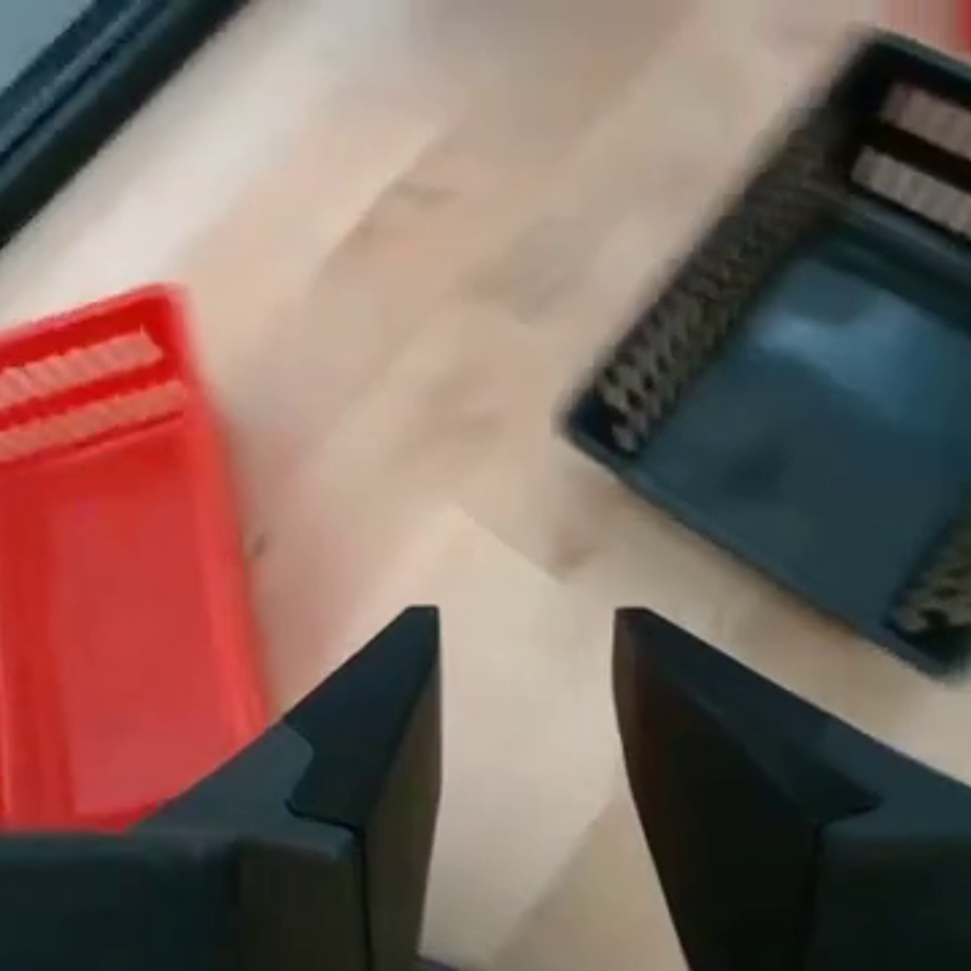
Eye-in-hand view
- What left-right shift would put the TCP in line with the black basket at pixel <859, 395> (m)? Reply in plain English.
- I'd say 0.114 metres right.
- Does the red basket at pixel <44, 683> appear on the right-hand side relative to the gripper? Yes or no?
- No
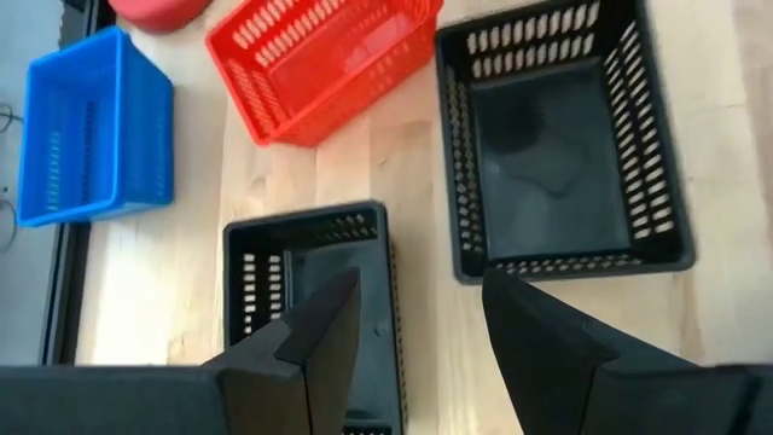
- What left-right shift would put the TCP in line with the black basket at pixel <568, 203> (m)? Reply in plain English.
- I'd say 0.099 metres right.
- Does the blue basket at pixel <98, 168> appear on the right-hand side relative to the gripper? Yes or no?
- No
